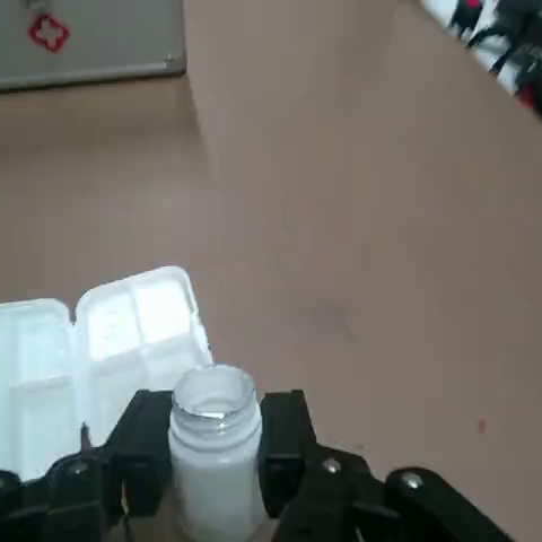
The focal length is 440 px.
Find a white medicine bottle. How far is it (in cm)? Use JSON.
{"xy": [213, 451], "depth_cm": 11.5}
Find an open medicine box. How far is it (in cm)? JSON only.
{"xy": [53, 363], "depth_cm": 25.9}
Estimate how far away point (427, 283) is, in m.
0.323
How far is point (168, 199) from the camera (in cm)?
35.8
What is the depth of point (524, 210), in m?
0.372
